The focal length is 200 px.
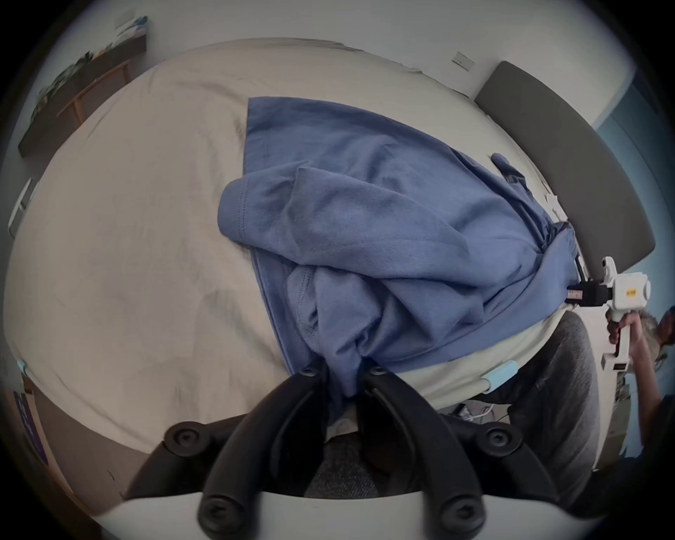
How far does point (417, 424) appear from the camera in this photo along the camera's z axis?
50 millimetres

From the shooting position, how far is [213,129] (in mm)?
142

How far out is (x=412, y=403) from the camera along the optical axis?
0.062 meters

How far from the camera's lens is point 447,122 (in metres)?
0.321

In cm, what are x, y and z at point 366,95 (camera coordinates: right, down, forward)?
(5.0, -31.3, 26.5)

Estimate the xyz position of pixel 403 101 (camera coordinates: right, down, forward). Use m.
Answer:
(0.134, -0.349, 0.301)

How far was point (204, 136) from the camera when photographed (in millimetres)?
136

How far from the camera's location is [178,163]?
119mm

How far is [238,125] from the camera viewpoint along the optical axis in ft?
0.515

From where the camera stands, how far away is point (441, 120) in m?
0.318

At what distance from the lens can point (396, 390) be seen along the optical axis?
0.070 meters
